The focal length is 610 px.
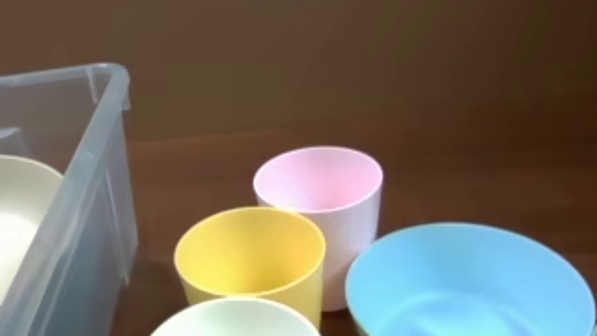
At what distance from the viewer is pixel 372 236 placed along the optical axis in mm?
371

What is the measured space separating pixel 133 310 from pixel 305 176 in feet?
0.473

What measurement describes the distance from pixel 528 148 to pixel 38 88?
1.337ft

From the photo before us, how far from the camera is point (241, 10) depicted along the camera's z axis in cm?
56.8

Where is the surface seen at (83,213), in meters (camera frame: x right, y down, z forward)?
(-0.102, 0.022, 0.277)

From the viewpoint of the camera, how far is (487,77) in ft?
2.037

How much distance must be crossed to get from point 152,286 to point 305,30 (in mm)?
294

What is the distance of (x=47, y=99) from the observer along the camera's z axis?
0.429 m

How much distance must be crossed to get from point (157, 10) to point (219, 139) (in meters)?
0.141

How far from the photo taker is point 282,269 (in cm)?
33.8

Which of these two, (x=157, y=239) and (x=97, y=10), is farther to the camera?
(x=97, y=10)

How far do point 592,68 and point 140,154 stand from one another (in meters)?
0.450

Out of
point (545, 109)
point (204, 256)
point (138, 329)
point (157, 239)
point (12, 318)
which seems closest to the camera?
point (12, 318)

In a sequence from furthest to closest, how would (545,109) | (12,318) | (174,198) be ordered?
(545,109) → (174,198) → (12,318)

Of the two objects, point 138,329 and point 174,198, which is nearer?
point 138,329

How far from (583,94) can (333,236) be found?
1.330 feet

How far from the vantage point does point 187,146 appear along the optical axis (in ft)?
1.992

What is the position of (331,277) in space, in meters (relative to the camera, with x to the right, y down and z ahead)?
(0.018, 0.064, 0.362)

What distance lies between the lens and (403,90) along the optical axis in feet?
2.037

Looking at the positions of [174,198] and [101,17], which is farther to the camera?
[101,17]

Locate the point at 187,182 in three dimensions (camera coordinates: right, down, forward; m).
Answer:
(-0.101, 0.013, 0.540)

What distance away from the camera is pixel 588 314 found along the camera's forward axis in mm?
300

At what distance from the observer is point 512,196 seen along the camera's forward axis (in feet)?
1.579
